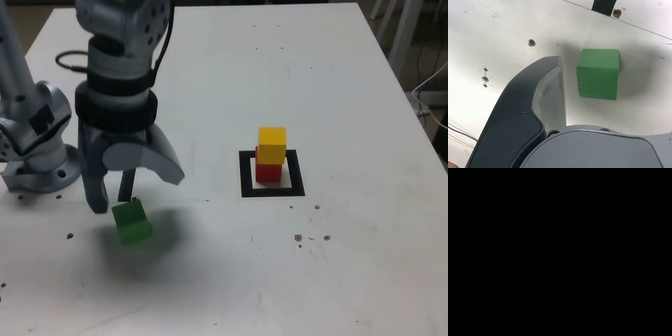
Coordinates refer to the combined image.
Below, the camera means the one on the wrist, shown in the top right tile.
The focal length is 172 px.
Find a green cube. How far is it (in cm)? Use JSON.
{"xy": [598, 74], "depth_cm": 16.5}
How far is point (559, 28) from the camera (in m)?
0.191
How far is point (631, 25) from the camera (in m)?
0.169
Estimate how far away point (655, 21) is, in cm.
16.1
